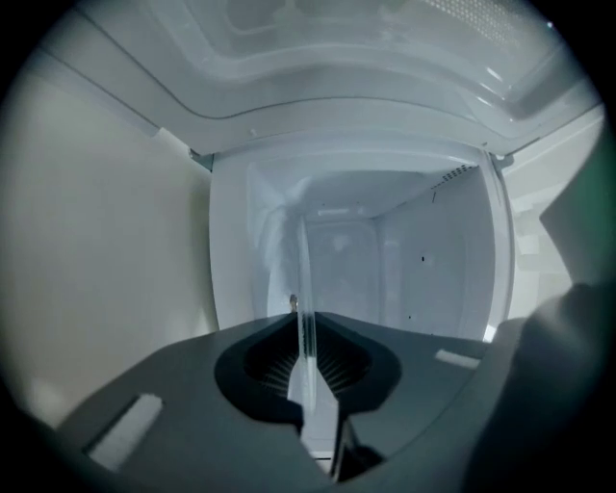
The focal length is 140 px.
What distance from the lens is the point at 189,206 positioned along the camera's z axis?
8.6cm

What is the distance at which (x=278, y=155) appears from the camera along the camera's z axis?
8.5 centimetres

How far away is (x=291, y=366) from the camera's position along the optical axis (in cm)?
8.6

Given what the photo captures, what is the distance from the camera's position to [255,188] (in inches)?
3.73

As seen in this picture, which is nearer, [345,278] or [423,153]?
[423,153]

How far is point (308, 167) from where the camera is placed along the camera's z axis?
0.310ft

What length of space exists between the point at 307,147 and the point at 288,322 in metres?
0.112

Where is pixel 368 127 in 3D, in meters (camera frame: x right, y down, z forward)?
(0.037, -0.071, 0.070)

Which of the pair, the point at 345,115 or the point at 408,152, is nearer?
the point at 345,115

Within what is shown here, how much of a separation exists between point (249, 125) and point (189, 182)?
0.061 m

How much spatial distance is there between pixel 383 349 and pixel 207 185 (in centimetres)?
15.7

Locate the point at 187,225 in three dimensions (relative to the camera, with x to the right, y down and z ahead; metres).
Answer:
(-0.083, -0.013, 0.085)

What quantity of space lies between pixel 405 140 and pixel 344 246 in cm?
26.3

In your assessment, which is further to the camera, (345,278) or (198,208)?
(345,278)

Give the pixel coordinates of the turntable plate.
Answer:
(305,274)

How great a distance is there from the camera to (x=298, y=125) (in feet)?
0.225

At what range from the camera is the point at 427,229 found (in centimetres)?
15.8

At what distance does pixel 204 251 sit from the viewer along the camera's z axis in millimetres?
100
